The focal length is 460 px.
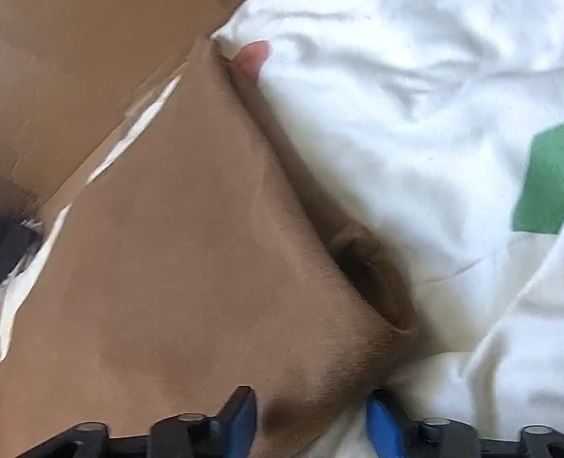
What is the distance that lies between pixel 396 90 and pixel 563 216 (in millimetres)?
102

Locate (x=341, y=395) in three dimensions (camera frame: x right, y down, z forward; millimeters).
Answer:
(18, 50, 133)

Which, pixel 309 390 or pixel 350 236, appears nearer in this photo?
pixel 309 390

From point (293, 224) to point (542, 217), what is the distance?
0.300 feet

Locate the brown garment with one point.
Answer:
(174,271)

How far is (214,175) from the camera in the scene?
266mm

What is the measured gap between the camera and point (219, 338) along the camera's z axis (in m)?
0.19

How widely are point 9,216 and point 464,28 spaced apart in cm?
82.5

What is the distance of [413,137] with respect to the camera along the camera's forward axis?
0.609ft

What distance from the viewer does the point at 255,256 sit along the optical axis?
192 millimetres

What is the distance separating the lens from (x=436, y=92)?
0.18 m

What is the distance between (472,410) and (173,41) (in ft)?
1.48

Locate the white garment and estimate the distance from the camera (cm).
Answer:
[449,71], 18.5 cm

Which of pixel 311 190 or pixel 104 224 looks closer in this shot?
pixel 311 190

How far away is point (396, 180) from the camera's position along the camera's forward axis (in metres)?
0.19

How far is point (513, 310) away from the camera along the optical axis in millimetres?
124

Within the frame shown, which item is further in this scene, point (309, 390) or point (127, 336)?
point (127, 336)

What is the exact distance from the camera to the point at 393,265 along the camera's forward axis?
0.17m

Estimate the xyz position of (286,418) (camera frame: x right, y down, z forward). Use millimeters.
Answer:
(1, 61, 142)
